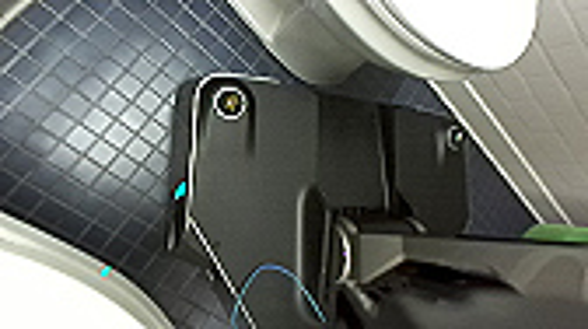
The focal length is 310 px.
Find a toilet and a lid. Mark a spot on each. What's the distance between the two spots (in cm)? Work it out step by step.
Toilet: at (442, 40), depth ≈ 46.8 cm
Lid: at (477, 29), depth ≈ 49.6 cm
Gap in the image plane ≈ 7.6 cm
Depth gap = 49.6 - 46.8 = 2.8 cm
Total distance = √(gap in the image plane² + depth gap²) = √(7.6² + 2.8²) = 8.1 cm
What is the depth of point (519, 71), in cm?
89.3
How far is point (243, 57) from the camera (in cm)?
84.0
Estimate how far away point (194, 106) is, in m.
0.508
